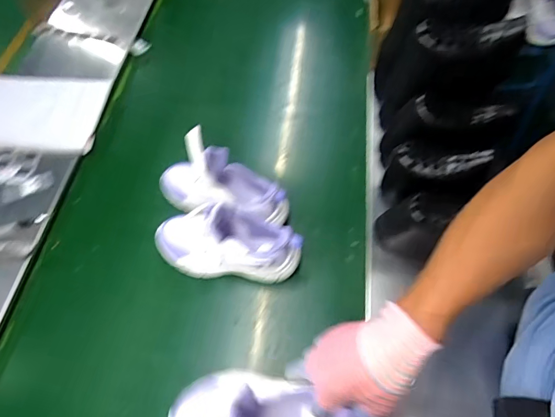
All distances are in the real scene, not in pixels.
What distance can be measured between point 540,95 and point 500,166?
2.874 ft

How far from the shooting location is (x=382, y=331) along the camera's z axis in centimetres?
38.6

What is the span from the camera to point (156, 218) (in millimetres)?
714

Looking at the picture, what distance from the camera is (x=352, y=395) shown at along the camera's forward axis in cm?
38.0

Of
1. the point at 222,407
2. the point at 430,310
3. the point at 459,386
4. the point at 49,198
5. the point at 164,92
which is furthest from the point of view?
the point at 164,92

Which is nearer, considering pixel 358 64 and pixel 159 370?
pixel 159 370

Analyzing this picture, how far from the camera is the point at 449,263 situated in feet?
1.19

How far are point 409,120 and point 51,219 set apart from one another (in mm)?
636

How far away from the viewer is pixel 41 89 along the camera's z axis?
0.86 meters

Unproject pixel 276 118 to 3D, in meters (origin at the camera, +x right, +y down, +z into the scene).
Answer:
(-0.002, -0.196, 0.838)

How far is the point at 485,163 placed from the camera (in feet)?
1.67

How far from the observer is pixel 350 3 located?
1.18 meters

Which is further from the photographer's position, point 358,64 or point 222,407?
point 358,64

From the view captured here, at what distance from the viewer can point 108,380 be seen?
593 millimetres

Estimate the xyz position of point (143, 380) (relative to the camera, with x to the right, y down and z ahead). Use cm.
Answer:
(-20.3, 26.0, 58.5)

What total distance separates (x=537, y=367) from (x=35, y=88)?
40.39 inches

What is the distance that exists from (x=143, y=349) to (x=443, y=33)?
64.7 cm

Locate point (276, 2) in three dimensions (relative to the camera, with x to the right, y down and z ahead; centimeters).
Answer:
(-0.3, -67.3, 125.9)

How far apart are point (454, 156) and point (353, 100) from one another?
1.364ft

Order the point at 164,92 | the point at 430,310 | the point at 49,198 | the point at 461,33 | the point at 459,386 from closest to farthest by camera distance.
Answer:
the point at 430,310 → the point at 461,33 → the point at 459,386 → the point at 49,198 → the point at 164,92

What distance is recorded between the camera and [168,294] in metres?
0.65

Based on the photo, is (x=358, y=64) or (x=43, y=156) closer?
(x=43, y=156)

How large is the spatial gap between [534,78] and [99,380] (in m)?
1.30
